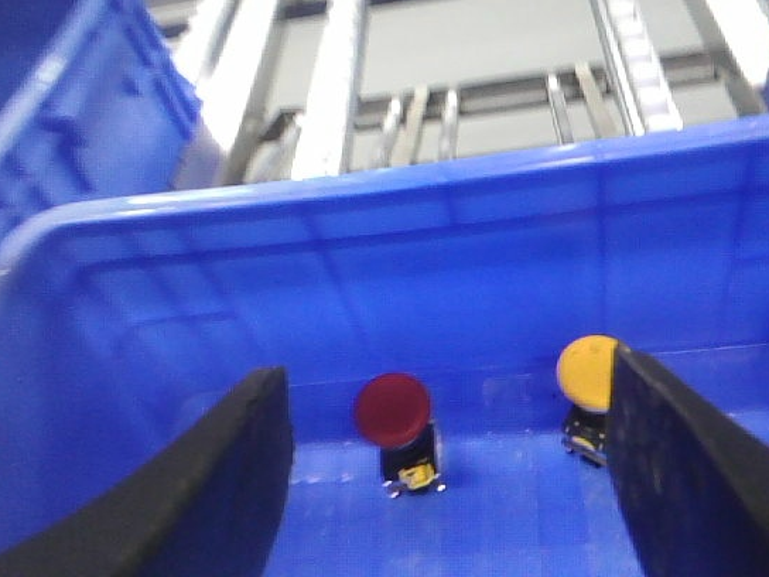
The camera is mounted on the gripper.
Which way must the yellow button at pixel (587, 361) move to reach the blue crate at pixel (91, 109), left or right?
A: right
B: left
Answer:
B
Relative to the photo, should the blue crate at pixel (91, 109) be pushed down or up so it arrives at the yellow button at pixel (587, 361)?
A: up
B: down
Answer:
B
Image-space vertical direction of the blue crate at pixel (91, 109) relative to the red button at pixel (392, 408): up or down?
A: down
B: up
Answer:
B
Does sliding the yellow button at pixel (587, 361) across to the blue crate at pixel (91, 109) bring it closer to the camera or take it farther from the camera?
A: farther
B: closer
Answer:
A
